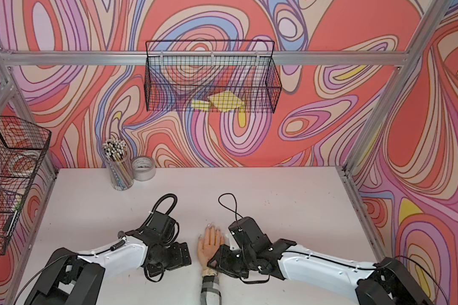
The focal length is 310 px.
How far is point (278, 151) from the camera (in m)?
1.215
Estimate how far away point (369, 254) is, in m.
1.004
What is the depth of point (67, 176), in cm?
125.2
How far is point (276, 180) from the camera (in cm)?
120.9
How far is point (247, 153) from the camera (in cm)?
122.2
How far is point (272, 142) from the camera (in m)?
1.183
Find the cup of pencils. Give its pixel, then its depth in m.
(120, 168), 1.085 m
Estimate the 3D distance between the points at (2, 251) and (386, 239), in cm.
114.8
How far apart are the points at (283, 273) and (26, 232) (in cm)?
87.9
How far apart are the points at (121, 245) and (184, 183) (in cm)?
63.0
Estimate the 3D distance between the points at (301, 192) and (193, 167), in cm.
42.6
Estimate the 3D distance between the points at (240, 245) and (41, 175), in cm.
85.4
